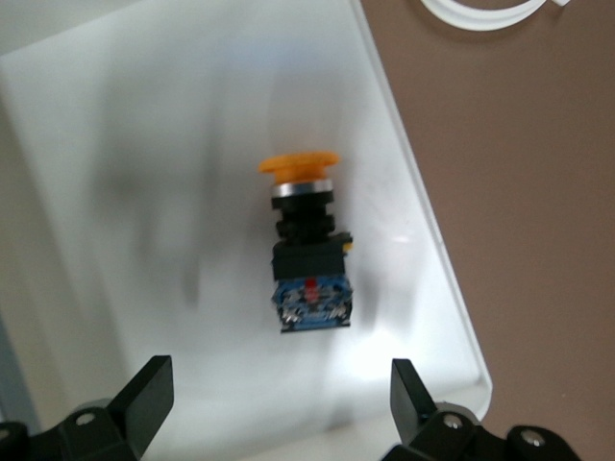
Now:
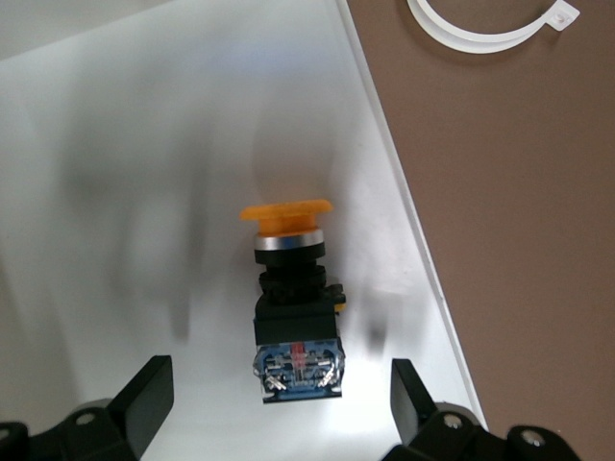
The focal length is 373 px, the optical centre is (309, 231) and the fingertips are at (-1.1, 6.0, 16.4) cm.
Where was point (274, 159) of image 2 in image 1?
[286, 121]
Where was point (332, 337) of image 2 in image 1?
[340, 273]
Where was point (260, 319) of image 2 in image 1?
[278, 258]
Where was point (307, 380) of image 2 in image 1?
[320, 312]
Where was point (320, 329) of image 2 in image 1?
[330, 266]
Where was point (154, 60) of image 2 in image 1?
[175, 40]
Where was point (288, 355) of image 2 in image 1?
[302, 290]
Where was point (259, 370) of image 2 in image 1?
[277, 303]
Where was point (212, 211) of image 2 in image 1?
[232, 171]
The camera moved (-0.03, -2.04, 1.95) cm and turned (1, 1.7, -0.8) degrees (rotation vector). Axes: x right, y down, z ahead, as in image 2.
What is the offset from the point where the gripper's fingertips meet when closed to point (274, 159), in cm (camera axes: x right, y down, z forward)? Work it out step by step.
In image 1: (286, 121)
Lens distortion: small
Without the rotation = (286, 121) rotated by (-1, -1.7, 0.8) degrees = (277, 127)
Parallax in y = 127 - 159 = -32 px
Pixels from centre = 127 - 231 = -104 px
Depth = (focal length · move down - pixels from centre · move ahead) / parallax = (373 · (-2.04) - (-104) · 1.95) / (-32) = (-760.92 - (-202.8)) / (-32) = -558.12 / (-32) = 17.4 cm
Right of the camera = (x - centre x) · depth / focal length = (274 - 309) · 17.4 / 373 = -1.6 cm
Down from the camera = (y - centre y) · depth / focal length = (159 - 231) · 17.4 / 373 = -3.4 cm
Offset = (right, down, depth) - fingertips = (-1.6, -3.4, 17.4) - (-1.1, 6.0, 16.4) = (-0.5, -9.4, 1.0) cm
If I closed now, would that point be between the fingertips? no
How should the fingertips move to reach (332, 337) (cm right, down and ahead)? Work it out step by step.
In image 1: (340, 273)
Lens distortion: small
Without the rotation = (340, 273) rotated by (-1, -1.7, 0.8) degrees = (328, 280)
Parallax in y = 280 - 337 = -57 px
Pixels from centre = 280 - 231 = 49 px
Depth = (focal length · move down - pixels from centre · move ahead) / parallax = (373 · (-2.04) - 49 · 1.95) / (-57) = (-760.92 - 95.55) / (-57) = -856.47 / (-57) = 15.0 cm
Right of the camera = (x - centre x) · depth / focal length = (332 - 309) · 15.0 / 373 = 0.9 cm
Down from the camera = (y - centre y) · depth / focal length = (337 - 231) · 15.0 / 373 = 4.3 cm
Offset = (right, down, depth) - fingertips = (0.9, 4.3, 15.0) - (-1.1, 6.0, 16.4) = (2.0, -1.7, -1.4) cm
If I closed now, would that point be between the fingertips? no
